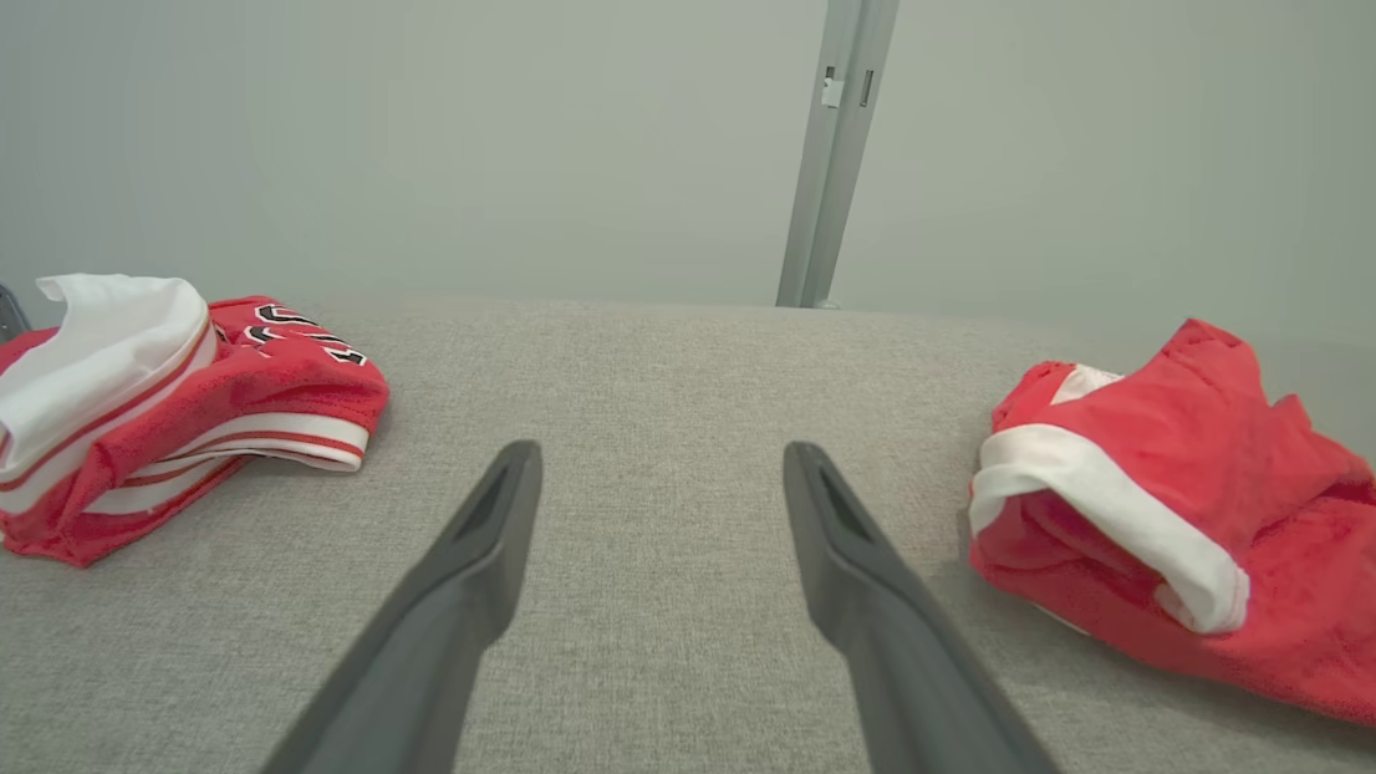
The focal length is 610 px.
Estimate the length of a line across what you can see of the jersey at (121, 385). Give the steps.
Actual size ≈ 9.8 cm
Endpoints: (82, 274), (169, 518)
Size in the image = sqrt((169 - 82)^2 + (518 - 274)^2) = 259 px
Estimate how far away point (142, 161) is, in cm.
57.6
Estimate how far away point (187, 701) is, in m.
0.17
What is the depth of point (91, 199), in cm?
59.1
